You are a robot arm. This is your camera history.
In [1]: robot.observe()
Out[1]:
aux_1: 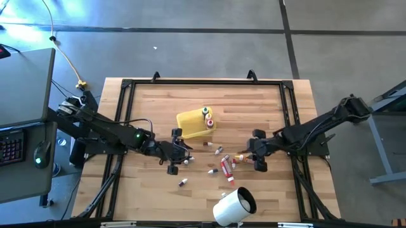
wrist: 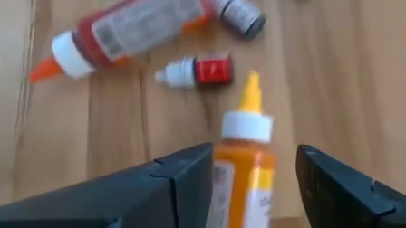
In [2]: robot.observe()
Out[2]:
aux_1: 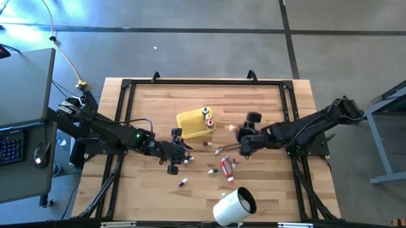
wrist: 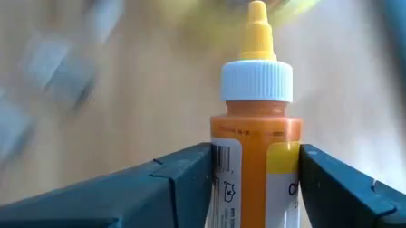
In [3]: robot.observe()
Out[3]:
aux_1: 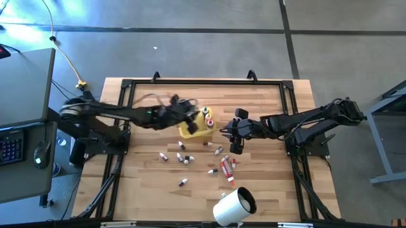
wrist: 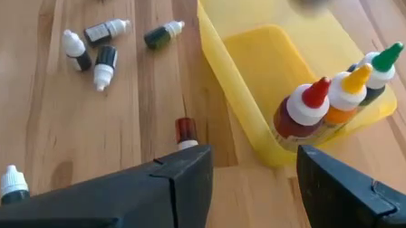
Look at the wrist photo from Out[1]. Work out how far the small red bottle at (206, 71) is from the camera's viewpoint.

176 mm

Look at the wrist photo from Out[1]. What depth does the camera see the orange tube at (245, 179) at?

143 mm

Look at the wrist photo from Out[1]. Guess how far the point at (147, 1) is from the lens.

173 mm

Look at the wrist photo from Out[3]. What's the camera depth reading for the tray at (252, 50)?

339 mm

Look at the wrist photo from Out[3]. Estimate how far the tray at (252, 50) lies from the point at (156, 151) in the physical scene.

161 mm

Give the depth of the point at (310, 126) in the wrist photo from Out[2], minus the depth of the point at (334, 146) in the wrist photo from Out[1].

139 mm

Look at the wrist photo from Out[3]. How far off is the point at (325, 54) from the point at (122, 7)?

248 mm

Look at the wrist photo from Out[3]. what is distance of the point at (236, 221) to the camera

254 mm

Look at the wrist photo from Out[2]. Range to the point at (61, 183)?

209 mm

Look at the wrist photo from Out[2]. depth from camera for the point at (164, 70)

257 mm

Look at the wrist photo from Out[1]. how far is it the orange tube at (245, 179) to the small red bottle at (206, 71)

69 mm

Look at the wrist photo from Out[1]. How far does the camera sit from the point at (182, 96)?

193 mm

